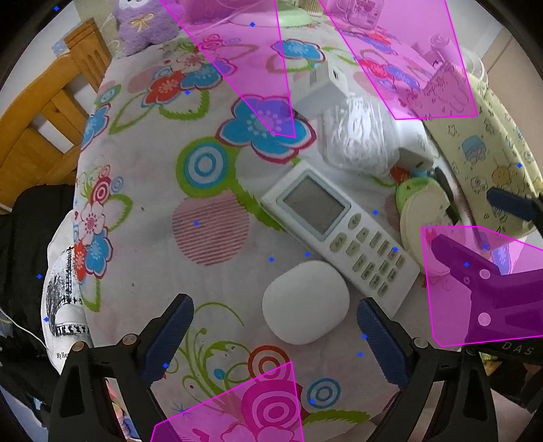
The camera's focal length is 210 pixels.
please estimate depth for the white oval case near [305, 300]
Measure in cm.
12.2 cm.
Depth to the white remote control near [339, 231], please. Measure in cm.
13.0 cm.
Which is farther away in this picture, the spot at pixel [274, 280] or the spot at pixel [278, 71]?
The spot at pixel [278, 71].
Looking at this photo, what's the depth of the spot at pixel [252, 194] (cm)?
15.1 cm.
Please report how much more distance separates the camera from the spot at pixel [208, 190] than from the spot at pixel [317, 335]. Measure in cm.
3.3 cm.
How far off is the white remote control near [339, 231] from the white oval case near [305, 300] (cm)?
4.9 cm.
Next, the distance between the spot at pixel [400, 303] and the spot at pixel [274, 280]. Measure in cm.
9.0 cm.
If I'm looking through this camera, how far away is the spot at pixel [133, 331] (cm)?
12.3 cm.
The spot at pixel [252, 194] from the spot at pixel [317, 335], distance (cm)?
10.8 cm.
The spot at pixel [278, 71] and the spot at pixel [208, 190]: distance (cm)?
17.5 cm.
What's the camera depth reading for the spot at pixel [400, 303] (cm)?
12.1 cm.
